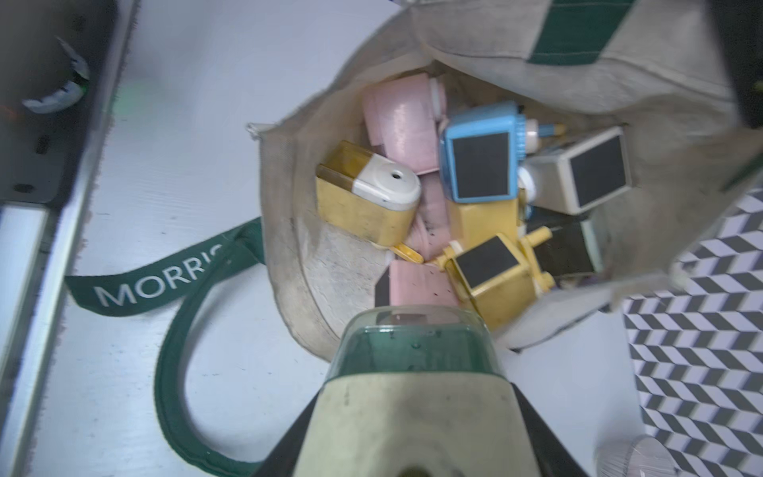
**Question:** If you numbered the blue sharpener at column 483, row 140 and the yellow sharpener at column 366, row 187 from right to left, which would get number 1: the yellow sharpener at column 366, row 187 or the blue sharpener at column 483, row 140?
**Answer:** The blue sharpener

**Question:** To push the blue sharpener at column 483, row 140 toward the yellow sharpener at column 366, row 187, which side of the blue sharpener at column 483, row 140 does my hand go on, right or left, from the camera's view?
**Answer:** Right

